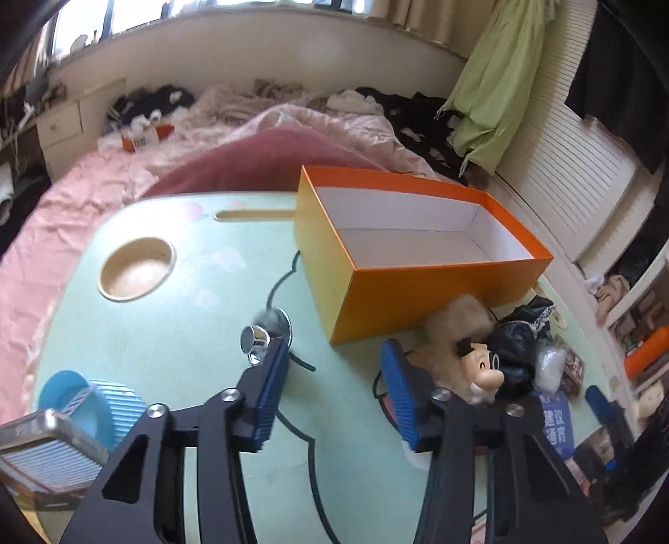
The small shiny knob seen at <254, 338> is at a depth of 13.4 centimeters.
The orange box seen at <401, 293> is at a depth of 13.6 centimeters.
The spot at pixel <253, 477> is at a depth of 9.6 centimeters.
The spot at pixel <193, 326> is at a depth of 14.9 centimeters.
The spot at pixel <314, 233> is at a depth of 16.8 centimeters.
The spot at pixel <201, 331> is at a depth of 14.8 centimeters.
